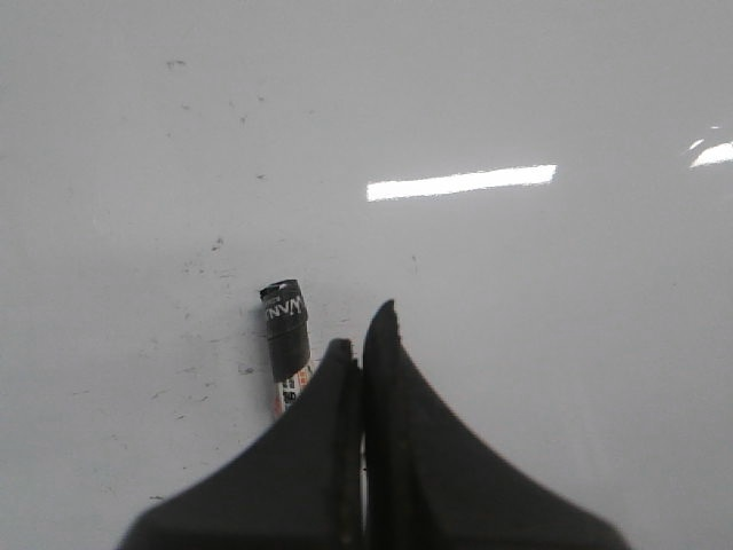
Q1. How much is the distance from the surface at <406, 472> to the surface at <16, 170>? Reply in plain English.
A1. That's roughly 28.3cm.

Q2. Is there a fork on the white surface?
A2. No, there's no fork in view.

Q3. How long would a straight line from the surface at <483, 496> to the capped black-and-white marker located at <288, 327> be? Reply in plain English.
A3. Approximately 20.7cm.

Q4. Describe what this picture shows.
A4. A pen-like object with a black top and a pale printed body lies on a smudged, glossy white surface, partly hidden behind dark, blurry gripper fingers.

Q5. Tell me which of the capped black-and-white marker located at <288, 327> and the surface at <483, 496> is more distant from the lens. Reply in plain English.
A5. That would be the capped black-and-white marker located at <288, 327>.

